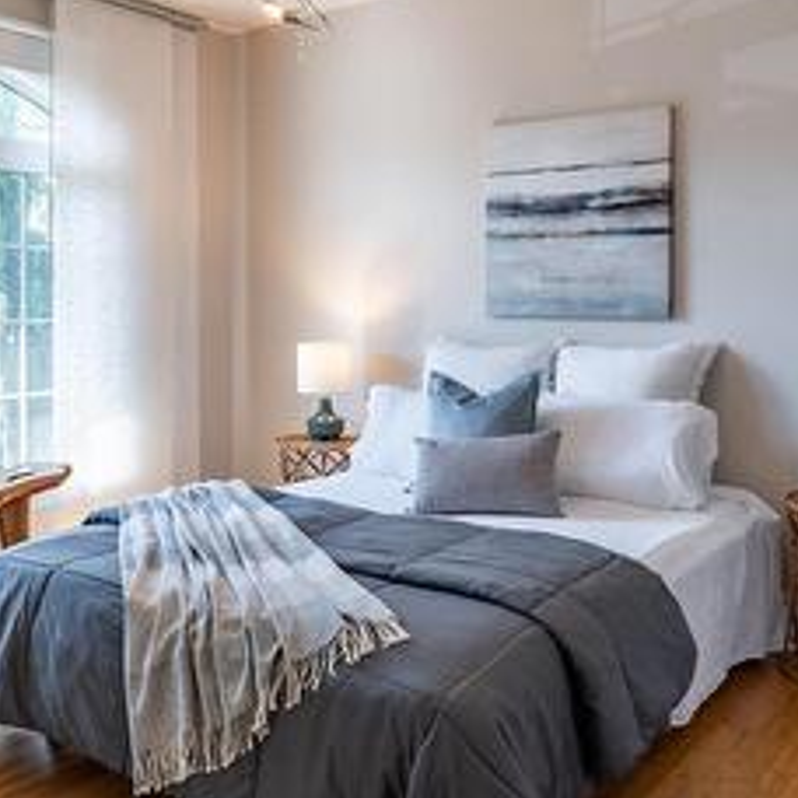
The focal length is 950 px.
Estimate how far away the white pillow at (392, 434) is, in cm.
377.3
